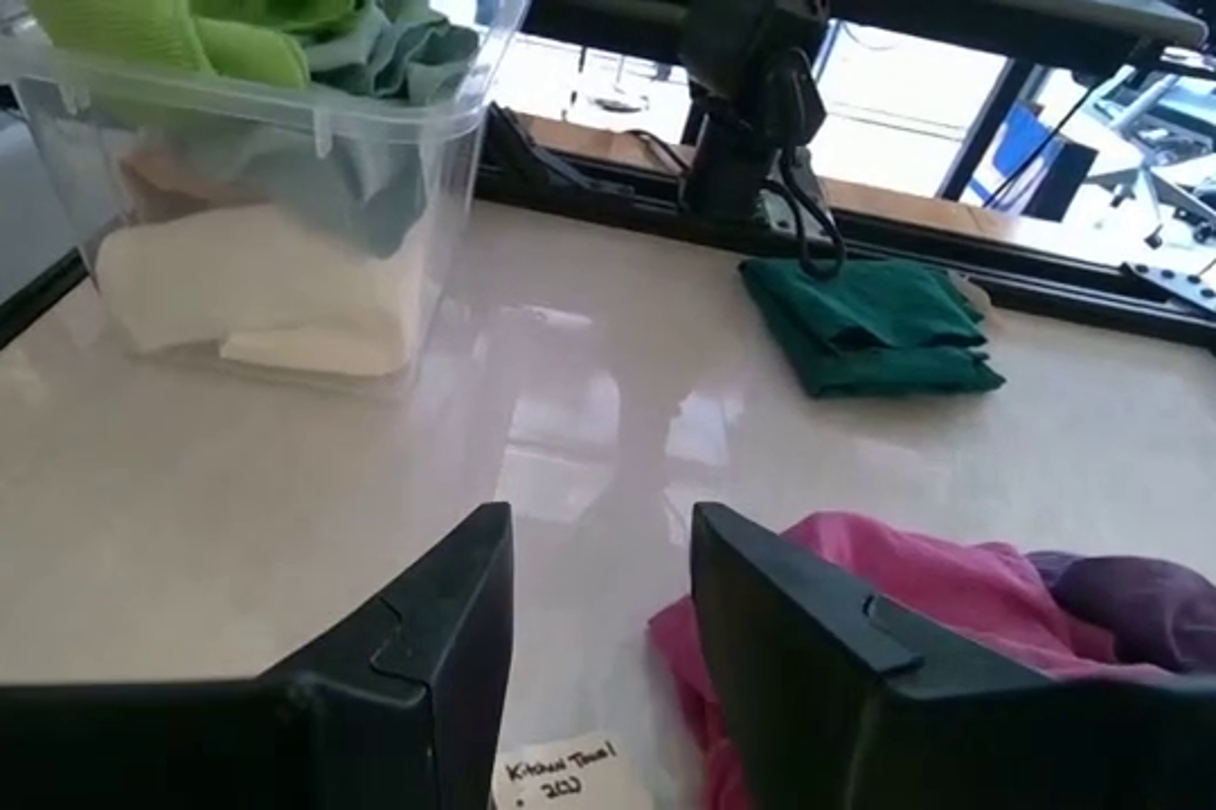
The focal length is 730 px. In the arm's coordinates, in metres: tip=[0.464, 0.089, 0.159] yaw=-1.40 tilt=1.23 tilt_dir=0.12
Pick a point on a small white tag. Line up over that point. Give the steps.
Small white tag: pixel (557, 772)
Where the gripper would land: below the image
Offset right in the image ≈ 0.019 m
Offset up in the image ≈ 0.032 m
Image right, in the arm's axes = (cos(yaw), sin(yaw)) = (cos(-1.40), sin(-1.40)) = (0.170, -0.985)
Image up, in the arm's axes = (-sin(yaw), cos(yaw)) = (0.985, 0.170)
Move = offset right × image right + offset up × image up = 0.019 × (0.170, -0.985) + 0.032 × (0.985, 0.170) = (0.035, -0.013) m
Goal = tip + move = (0.464, 0.089) + (0.035, -0.013) = (0.499, 0.076) m
Distance to move = √(0.035² + (-0.013)²) = 0.037 m
Lined up before the move (within 0.02 m)? 0.037 ≥ 0.02, so no
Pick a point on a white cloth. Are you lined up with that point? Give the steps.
White cloth: pixel (266, 293)
Where the gripper would land: below the image
Offset right in the image ≈ -0.118 m
Offset up in the image ≈ 0.206 m
Image right, in the arm's axes = (cos(yaw), sin(yaw)) = (cos(-1.40), sin(-1.40)) = (0.170, -0.985)
Image up, in the arm's axes = (-sin(yaw), cos(yaw)) = (0.985, 0.170)
Move = offset right × image right + offset up × image up = -0.118 × (0.170, -0.985) + 0.206 × (0.985, 0.170) = (0.183, 0.151) m
Goal = tip + move = (0.464, 0.089) + (0.183, 0.151) = (0.647, 0.240) m
Distance to move = √(0.183² + 0.151²) = 0.237 m
Lined up (within 0.02 m)? 0.237 ≥ 0.02, so no
